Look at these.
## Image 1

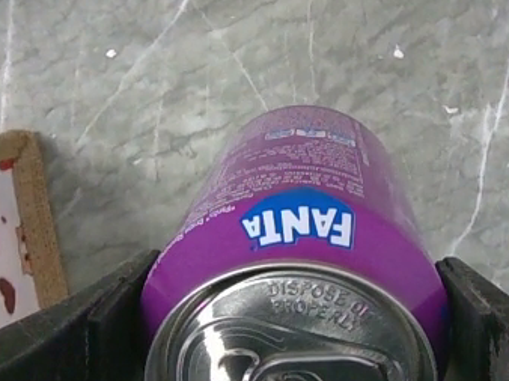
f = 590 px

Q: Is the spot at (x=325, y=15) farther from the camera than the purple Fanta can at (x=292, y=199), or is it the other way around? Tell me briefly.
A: The spot at (x=325, y=15) is more distant.
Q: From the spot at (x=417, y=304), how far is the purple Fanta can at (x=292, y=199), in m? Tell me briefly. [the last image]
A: roughly 0.031m
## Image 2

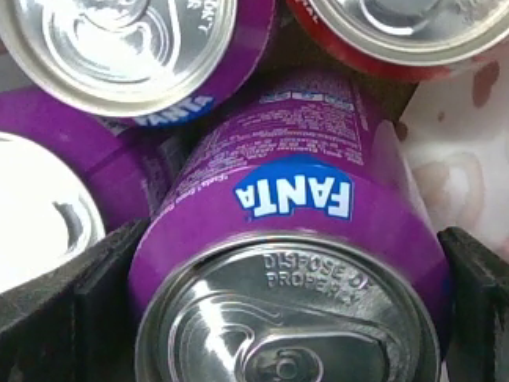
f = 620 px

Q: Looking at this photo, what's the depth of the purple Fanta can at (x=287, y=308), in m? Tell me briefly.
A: Its depth is about 0.108m.
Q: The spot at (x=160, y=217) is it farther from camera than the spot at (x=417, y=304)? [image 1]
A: Yes.
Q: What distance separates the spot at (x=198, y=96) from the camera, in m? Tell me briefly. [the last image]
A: About 0.139m.
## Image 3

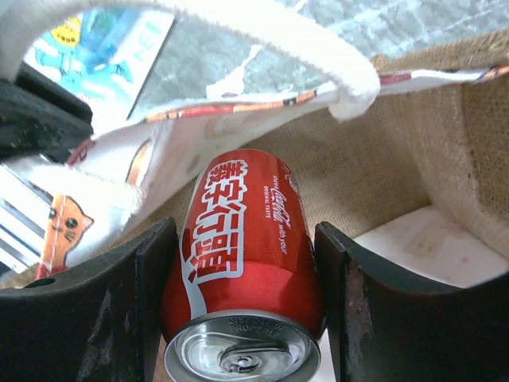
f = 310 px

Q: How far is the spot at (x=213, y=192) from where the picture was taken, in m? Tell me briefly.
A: 0.141m from the camera.
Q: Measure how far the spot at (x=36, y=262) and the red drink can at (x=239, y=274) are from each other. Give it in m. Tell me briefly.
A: Somewhere around 0.254m.
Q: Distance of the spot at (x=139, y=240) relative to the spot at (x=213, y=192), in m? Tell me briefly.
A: 0.039m
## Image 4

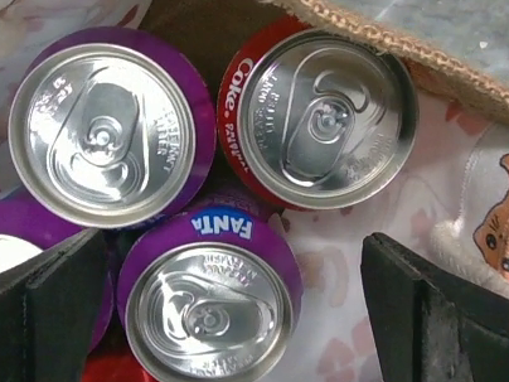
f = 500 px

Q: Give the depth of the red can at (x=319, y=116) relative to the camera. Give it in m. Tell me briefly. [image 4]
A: Its depth is about 0.143m.
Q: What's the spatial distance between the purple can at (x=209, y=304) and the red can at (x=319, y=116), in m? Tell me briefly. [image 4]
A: Somewhere around 0.068m.
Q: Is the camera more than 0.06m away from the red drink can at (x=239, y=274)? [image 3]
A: Yes.
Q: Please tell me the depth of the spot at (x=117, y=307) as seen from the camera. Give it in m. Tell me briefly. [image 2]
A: Approximately 0.118m.
